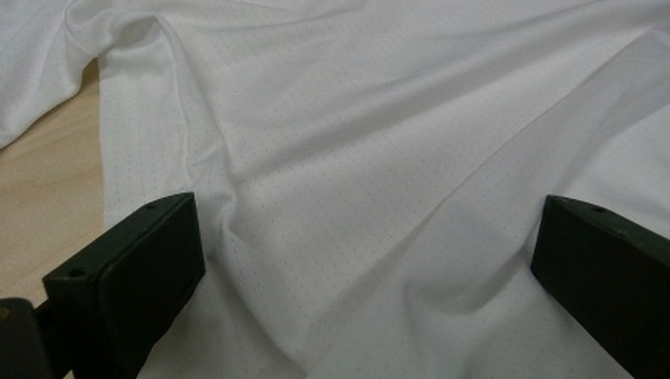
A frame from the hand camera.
Comparing the spot at pixel (348, 138) and the spot at pixel (362, 231), the more distant object is the spot at pixel (348, 138).
From the camera's viewpoint, the closer of the spot at pixel (462, 155) and the spot at pixel (269, 35) is the spot at pixel (462, 155).
Taking depth into account, the spot at pixel (362, 231) and the spot at pixel (462, 155) are 38 millimetres apart.
Between the spot at pixel (550, 349) and the spot at pixel (138, 111), the one closer to the camera is the spot at pixel (550, 349).
From the viewpoint of this photo, the spot at pixel (321, 365) is 79 millimetres away.
